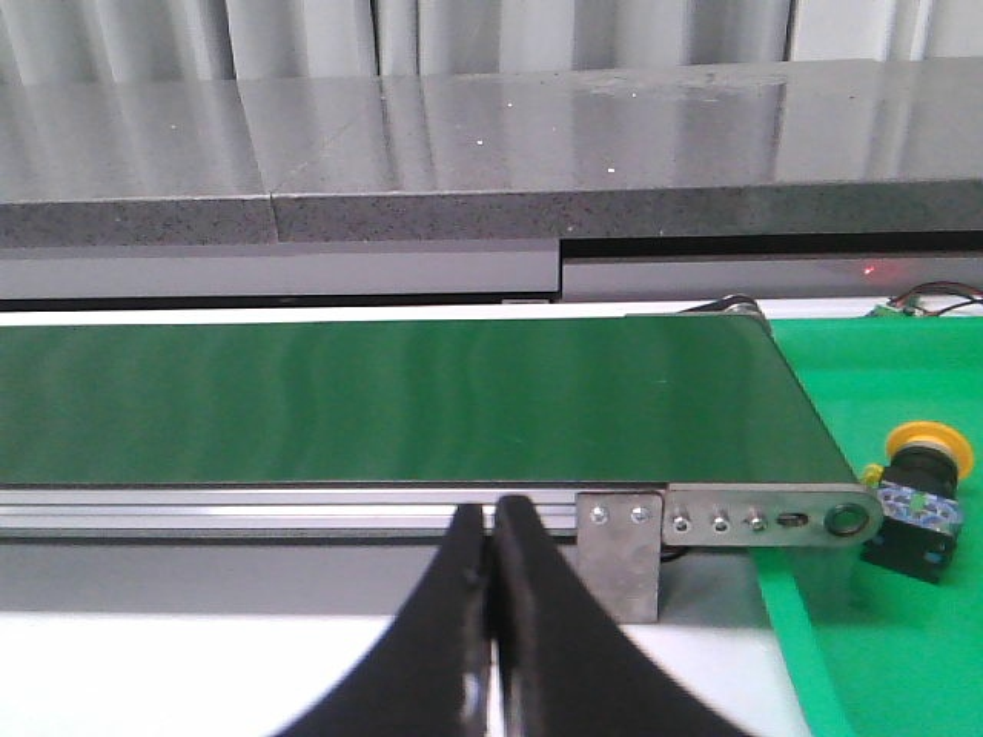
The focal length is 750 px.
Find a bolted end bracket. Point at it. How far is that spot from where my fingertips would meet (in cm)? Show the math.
Where the fingertips would meet: pixel (506, 558), depth ≈ 11.7 cm
Bolted end bracket: pixel (619, 522), depth ≈ 30.1 cm
Forward = object depth - fingertip depth = 30.1 - 11.7 = 18.4 cm
Right of the fingertips ≈ 5.0 cm
Down from the fingertips ≈ 3.6 cm
Distance = √(forward² + right² + down²) = √(18.4² + 5.0² + 3.6²) = 19.4 cm
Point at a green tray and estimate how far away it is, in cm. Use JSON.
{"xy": [882, 645], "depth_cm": 30.7}
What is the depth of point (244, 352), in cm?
41.1
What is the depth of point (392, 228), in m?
0.584
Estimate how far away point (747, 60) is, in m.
1.128
